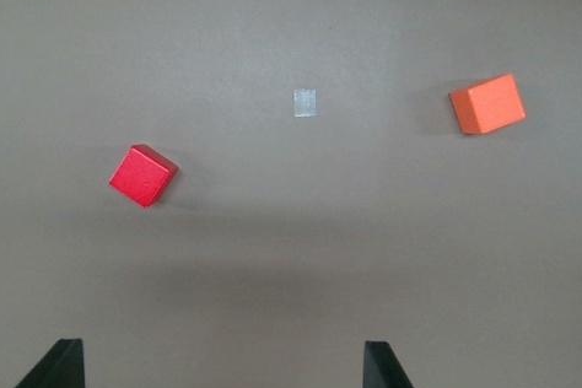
[request] If a robot misplaced the orange-red cube located at (488, 106) onto the red block located at (144, 173)'s location, which direction in the image fixes it, left or right?
[reply] right
[request] If the red block located at (144, 173) is tapped gently on its left side as the camera sees it, so it shifts a bit, are the orange-red cube located at (488, 106) and the red block located at (144, 173) closer together or further apart afterwards?
[reply] closer together
